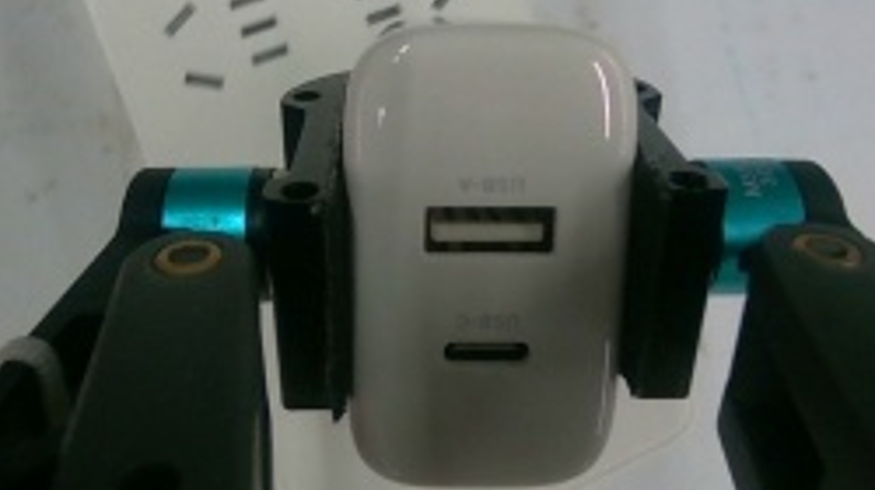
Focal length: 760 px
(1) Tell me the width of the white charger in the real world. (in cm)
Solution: 3.4 centimetres
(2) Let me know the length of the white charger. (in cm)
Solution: 6.0 centimetres
